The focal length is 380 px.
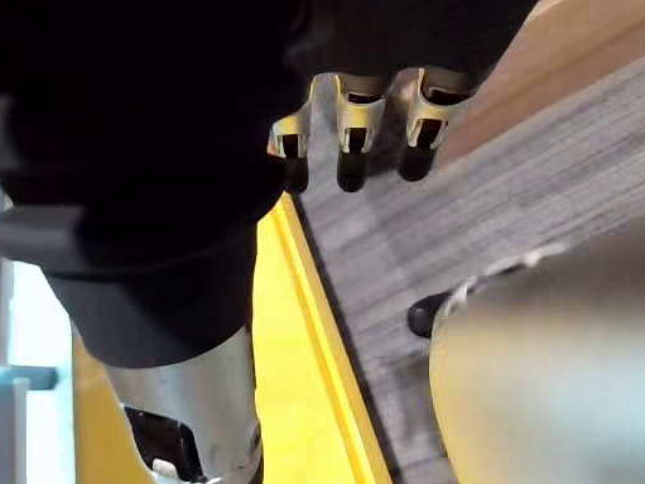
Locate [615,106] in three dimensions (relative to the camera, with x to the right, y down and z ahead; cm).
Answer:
(41.5, -19.1, 58.8)

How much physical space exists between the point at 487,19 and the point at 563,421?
0.077 metres

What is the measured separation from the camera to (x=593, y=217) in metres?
0.552

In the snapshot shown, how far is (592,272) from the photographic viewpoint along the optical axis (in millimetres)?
86

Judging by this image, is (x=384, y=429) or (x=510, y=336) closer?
(x=510, y=336)

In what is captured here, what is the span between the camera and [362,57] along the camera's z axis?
0.072 m

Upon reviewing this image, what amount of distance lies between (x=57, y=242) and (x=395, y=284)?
62.4 centimetres

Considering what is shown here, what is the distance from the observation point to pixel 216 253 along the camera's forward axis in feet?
0.170

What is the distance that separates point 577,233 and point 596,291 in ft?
1.822

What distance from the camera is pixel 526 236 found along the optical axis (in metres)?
0.582

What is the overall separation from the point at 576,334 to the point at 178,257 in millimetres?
78

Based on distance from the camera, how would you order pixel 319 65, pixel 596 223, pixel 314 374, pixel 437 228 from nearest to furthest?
pixel 319 65 < pixel 314 374 < pixel 596 223 < pixel 437 228

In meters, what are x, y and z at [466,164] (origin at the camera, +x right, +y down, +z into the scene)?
(0.236, -0.126, 0.660)

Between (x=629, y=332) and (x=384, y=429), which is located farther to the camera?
(x=384, y=429)

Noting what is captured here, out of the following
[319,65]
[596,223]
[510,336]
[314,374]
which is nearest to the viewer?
[319,65]

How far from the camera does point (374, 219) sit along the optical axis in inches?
27.67

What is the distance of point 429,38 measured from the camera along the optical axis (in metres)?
0.073

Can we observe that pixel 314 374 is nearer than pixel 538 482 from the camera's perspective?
No

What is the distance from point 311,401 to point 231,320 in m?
0.389

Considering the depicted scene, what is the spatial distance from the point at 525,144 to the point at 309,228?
0.383 m

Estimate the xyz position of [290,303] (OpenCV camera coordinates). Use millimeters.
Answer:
(-40, 77, 471)

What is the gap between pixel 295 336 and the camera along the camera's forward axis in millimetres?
451

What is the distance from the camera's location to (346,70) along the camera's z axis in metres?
0.075
